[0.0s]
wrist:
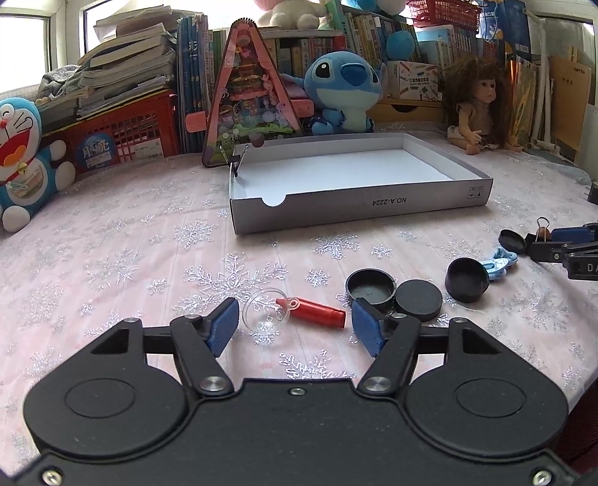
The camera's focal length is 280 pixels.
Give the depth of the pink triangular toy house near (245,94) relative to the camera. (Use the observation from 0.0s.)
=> 417mm
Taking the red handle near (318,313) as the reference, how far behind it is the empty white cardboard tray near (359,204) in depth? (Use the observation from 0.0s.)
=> 92mm
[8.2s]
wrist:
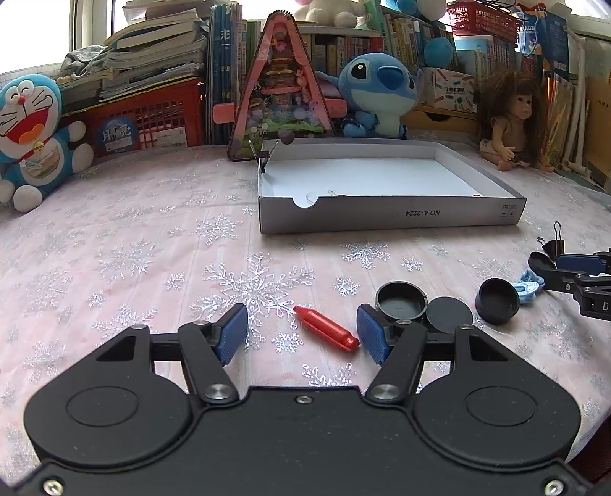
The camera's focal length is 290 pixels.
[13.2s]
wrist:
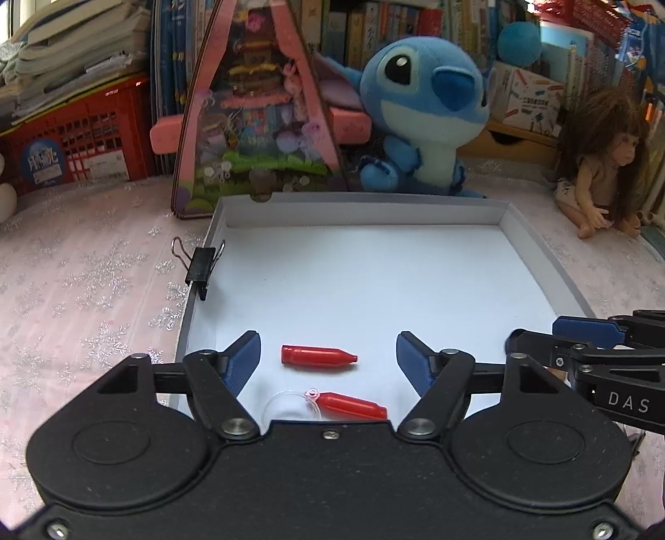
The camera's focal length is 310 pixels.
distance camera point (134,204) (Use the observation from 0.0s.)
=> 322mm
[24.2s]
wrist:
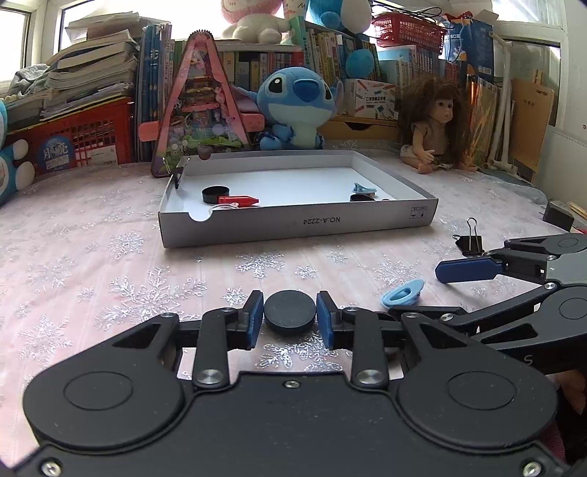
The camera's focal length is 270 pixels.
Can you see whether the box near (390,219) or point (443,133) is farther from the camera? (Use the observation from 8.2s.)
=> point (443,133)
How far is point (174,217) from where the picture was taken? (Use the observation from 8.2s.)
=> 270mm
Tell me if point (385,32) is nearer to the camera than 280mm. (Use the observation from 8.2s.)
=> no
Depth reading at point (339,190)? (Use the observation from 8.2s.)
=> 328mm
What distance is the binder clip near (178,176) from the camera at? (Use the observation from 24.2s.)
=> 324mm
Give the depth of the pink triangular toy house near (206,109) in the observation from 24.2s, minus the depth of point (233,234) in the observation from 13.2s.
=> 147mm
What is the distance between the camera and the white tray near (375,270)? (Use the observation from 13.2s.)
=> 250mm
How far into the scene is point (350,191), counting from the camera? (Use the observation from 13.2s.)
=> 305mm
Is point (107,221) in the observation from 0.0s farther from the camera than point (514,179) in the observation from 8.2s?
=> no
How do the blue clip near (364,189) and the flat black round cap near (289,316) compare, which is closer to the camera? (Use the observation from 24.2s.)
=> the flat black round cap
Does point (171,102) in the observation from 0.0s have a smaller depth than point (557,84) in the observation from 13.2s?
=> no
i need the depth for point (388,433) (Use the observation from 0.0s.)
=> 43mm
